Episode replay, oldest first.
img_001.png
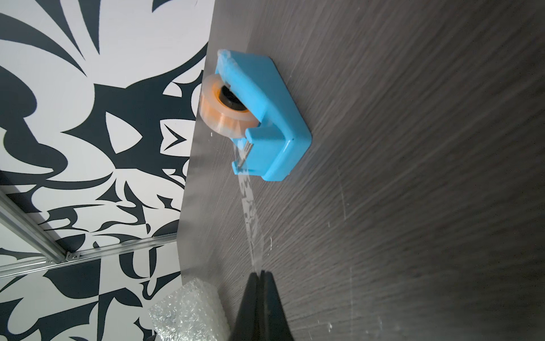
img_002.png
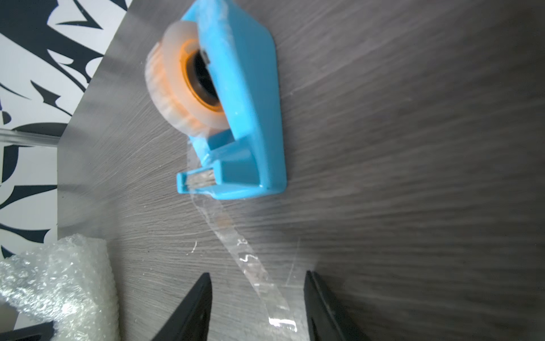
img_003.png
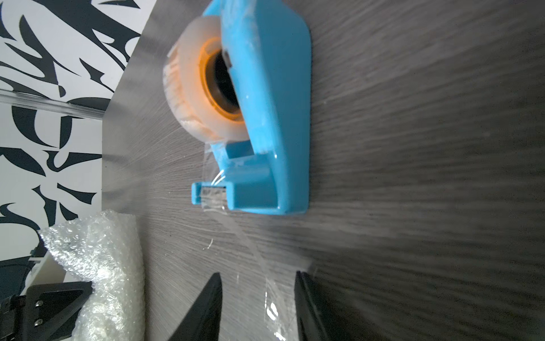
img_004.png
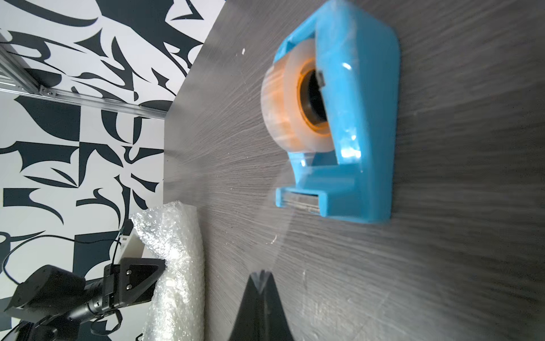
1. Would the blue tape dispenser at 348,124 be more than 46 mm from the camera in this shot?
Yep
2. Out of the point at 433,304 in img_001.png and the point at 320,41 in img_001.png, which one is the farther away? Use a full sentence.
Between the point at 433,304 in img_001.png and the point at 320,41 in img_001.png, the one lying at greater depth is the point at 320,41 in img_001.png.
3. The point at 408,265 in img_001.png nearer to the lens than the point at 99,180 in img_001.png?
Yep
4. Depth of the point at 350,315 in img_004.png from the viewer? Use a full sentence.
The z-distance from the camera to the point at 350,315 in img_004.png is 115 mm.
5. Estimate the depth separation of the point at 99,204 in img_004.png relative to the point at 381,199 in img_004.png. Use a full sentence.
The range offset of the point at 99,204 in img_004.png beyond the point at 381,199 in img_004.png is 679 mm.
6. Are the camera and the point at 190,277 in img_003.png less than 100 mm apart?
Nope
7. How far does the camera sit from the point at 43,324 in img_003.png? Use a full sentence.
The z-distance from the camera to the point at 43,324 in img_003.png is 240 mm.
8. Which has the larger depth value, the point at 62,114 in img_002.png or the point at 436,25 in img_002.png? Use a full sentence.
Between the point at 62,114 in img_002.png and the point at 436,25 in img_002.png, the one lying at greater depth is the point at 62,114 in img_002.png.
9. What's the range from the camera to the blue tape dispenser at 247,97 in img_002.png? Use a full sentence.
The z-distance from the camera to the blue tape dispenser at 247,97 in img_002.png is 93 mm.
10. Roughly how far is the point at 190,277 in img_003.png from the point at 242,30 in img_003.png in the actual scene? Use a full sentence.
The Euclidean distance from the point at 190,277 in img_003.png to the point at 242,30 in img_003.png measures 201 mm.
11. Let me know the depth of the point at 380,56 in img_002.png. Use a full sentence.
The z-distance from the camera to the point at 380,56 in img_002.png is 83 mm.
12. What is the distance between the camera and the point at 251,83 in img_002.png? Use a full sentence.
The z-distance from the camera to the point at 251,83 in img_002.png is 94 mm.
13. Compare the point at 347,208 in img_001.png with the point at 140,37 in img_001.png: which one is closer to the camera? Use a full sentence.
Of the point at 347,208 in img_001.png and the point at 140,37 in img_001.png, the camera is closer to the point at 347,208 in img_001.png.
